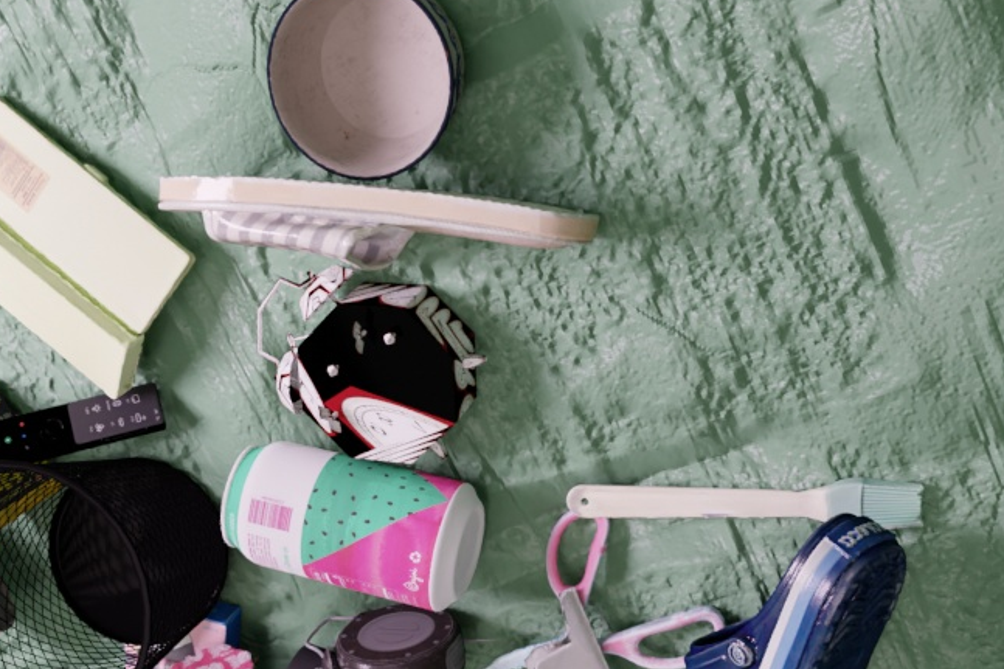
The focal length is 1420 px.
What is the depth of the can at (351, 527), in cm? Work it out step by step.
Edges: (223, 493), (480, 553)
Actual size parallel to the image plane ≈ 18.0 cm
Size in pixels = √((480 − 223)² + (553 − 493)²) = 264 px
Depth = focal length × actual size ÷ size in pixels = 1420 × 18.0 ÷ 264 = 96.8 cm
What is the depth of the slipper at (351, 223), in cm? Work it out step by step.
Edges: (160, 203), (592, 239)
Actual size parallel to the image plane ≈ 26.2 cm
Size in pixels = √((592 − 160)² + (239 − 203)²) = 433 px
Depth = focal length × actual size ÷ size in pixels = 1420 × 26.2 ÷ 433 = 85.9 cm
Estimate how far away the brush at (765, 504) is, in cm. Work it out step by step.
Edges: (565, 494), (920, 506)
Actual size parallel to the image plane ≈ 22.3 cm
Size in pixels = √((920 − 565)² + (506 − 494)²) = 355 px
Depth = focal length × actual size ÷ size in pixels = 1420 × 22.3 ÷ 355 = 89.2 cm
